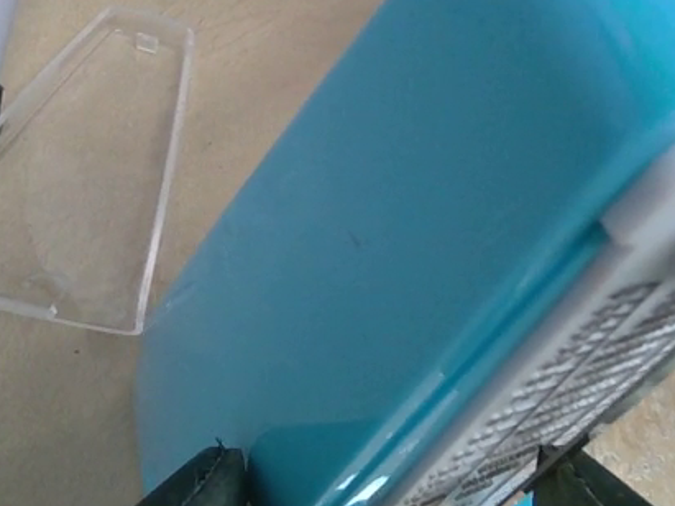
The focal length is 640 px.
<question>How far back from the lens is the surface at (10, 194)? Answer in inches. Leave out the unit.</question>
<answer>9</answer>
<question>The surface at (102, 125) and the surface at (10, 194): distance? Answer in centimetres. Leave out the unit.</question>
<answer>4</answer>
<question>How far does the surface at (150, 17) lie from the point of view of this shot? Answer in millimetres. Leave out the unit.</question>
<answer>295</answer>
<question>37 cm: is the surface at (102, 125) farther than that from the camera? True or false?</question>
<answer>false</answer>
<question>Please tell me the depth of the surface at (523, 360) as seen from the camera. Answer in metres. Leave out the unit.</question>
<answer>0.06</answer>
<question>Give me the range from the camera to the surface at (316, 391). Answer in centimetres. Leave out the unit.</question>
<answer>8</answer>
